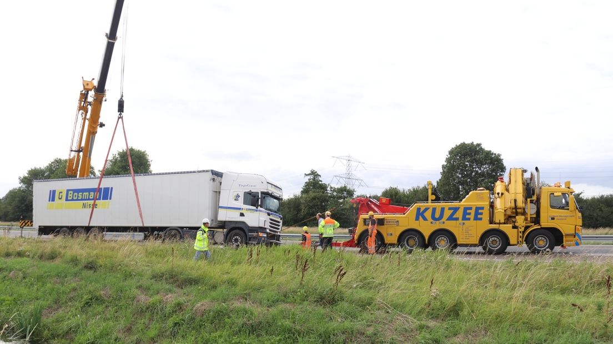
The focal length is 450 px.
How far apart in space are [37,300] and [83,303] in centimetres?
121

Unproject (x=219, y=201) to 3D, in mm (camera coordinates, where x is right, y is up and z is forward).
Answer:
(-3629, -1218, 18719)

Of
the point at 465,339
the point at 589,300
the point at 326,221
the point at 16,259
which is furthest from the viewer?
the point at 326,221

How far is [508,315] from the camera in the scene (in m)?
6.45

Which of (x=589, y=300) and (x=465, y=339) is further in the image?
(x=589, y=300)

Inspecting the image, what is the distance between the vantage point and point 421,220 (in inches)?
641

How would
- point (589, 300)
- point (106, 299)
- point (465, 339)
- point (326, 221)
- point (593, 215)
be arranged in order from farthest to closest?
point (593, 215)
point (326, 221)
point (106, 299)
point (589, 300)
point (465, 339)

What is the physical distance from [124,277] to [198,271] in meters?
1.74

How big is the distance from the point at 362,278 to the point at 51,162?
267ft

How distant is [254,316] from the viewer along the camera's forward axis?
279 inches

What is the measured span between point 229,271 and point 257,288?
1287 mm

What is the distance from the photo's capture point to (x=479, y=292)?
285 inches

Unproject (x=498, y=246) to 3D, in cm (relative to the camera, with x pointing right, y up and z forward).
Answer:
(663, -258, 1550)

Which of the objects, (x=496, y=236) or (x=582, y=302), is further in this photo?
(x=496, y=236)

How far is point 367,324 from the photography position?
662 centimetres

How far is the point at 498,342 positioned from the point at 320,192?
42.8m

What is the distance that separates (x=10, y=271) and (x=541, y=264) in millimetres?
12196

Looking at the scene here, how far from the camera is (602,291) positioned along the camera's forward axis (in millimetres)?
7805

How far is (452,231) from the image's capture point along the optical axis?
1589cm

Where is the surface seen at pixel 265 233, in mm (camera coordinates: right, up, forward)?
(-1622, -2461, 17812)

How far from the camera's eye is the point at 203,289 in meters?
8.42

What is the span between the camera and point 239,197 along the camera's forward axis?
18203 mm
